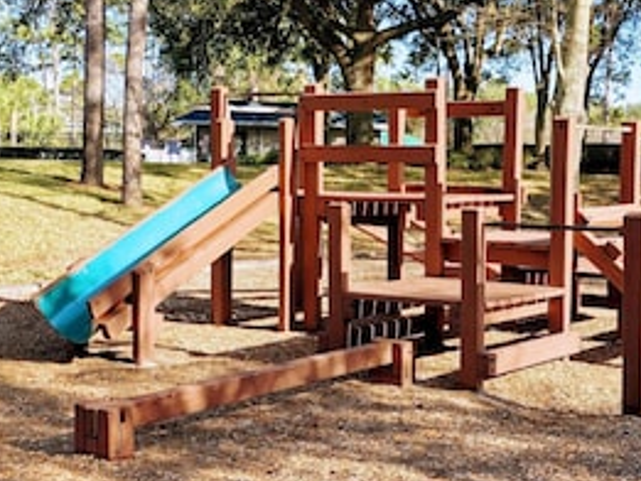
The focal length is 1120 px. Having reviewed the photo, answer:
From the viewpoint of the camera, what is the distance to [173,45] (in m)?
31.2

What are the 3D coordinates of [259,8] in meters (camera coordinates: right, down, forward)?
(-1.59, -6.15, 30.11)

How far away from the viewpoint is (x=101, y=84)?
19.9 m

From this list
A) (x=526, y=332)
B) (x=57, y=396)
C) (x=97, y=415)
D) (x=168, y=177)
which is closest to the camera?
(x=97, y=415)

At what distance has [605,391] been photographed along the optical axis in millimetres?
7129

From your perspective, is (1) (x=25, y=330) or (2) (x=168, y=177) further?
(2) (x=168, y=177)

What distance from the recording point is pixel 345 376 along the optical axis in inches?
293

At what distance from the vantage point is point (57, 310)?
8.28 m

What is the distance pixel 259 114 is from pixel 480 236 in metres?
52.1

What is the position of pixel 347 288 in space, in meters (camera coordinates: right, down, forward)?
(0.20, 0.34, 8.07)

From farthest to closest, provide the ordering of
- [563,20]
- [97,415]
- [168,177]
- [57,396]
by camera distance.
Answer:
1. [168,177]
2. [563,20]
3. [57,396]
4. [97,415]

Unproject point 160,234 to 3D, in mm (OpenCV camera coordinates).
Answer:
(-1260, -49, 9156)

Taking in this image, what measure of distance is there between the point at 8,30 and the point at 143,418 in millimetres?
23229

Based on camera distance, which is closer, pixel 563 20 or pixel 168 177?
pixel 563 20

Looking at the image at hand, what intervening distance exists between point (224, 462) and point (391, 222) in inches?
162

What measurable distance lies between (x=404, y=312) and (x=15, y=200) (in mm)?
11045

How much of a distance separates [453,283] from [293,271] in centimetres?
210

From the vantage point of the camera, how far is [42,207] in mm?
18098

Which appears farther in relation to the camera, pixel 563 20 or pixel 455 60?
pixel 455 60

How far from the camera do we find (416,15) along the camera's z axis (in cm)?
3316

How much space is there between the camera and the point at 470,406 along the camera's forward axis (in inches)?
262

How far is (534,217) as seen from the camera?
20289mm

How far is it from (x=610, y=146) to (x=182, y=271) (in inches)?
1141
